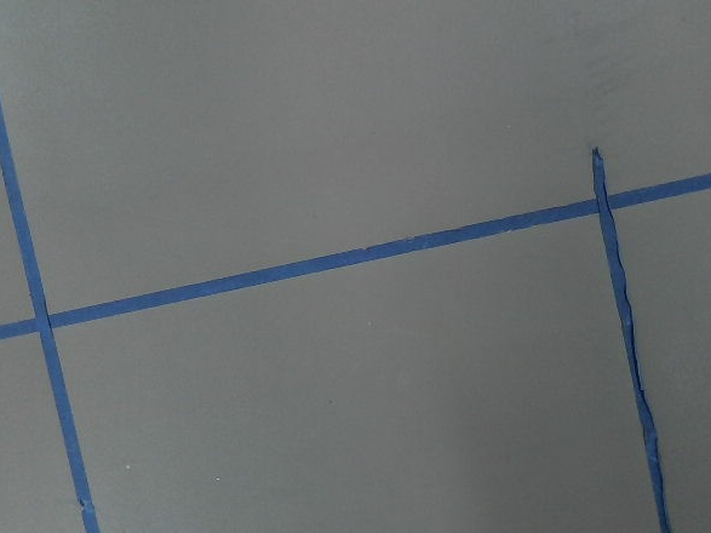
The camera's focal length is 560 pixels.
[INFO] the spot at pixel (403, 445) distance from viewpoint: 40 cm.
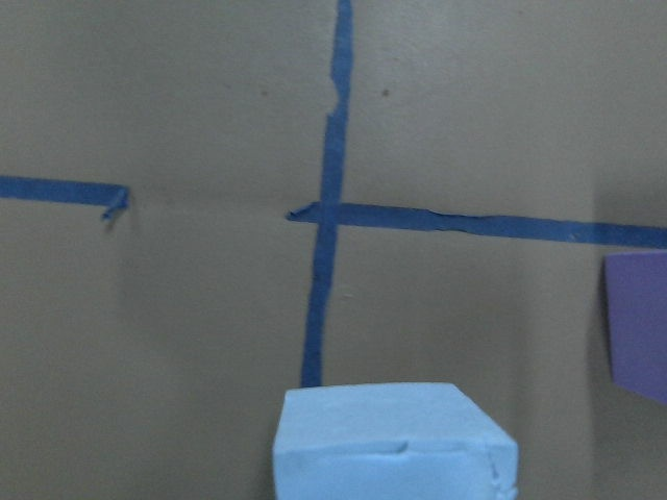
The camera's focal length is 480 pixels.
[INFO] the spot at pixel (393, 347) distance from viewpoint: 22 cm.
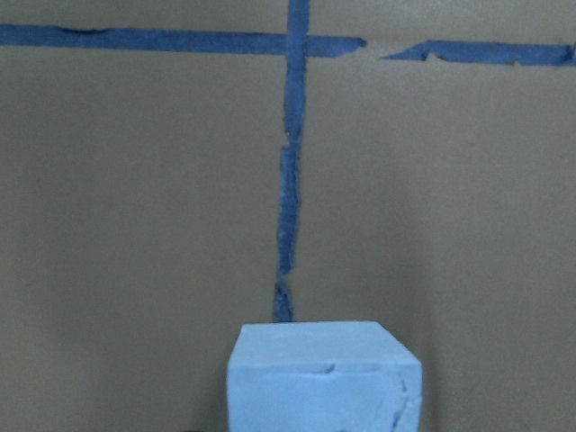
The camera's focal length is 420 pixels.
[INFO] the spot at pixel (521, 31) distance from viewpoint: 19 cm.
